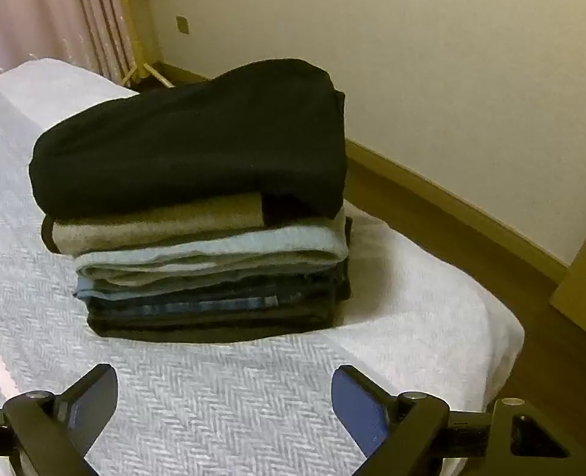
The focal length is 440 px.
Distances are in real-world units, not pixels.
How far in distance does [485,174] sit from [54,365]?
1.430 meters

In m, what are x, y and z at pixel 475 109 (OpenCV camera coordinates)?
(0.605, -0.414, 1.361)

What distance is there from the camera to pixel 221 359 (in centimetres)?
50.9

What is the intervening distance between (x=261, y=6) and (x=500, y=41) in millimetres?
988

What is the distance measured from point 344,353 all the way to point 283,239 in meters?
0.159

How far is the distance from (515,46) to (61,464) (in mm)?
1418

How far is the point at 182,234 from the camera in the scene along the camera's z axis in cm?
44.3

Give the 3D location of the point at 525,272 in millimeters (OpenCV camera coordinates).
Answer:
(825, 113, 1450)

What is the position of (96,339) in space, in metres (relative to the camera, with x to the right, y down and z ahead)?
(-0.247, 0.129, 0.529)

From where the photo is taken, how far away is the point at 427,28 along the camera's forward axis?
1.301 metres

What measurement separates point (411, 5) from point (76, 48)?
149.1 centimetres

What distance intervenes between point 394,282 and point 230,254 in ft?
0.757

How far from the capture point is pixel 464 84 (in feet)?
4.383

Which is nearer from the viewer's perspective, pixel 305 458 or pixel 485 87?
pixel 305 458

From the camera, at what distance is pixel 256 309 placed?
1.654 ft

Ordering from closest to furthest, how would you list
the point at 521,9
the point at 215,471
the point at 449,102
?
the point at 215,471 < the point at 521,9 < the point at 449,102

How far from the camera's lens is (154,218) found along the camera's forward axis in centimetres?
43.1

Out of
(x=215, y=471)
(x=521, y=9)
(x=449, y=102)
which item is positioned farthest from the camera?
(x=449, y=102)

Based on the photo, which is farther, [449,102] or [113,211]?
[449,102]

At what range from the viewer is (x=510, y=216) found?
1.497 m

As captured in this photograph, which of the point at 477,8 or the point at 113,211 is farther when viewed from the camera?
the point at 477,8

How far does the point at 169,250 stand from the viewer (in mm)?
444

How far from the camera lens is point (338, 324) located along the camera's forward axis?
1.747ft
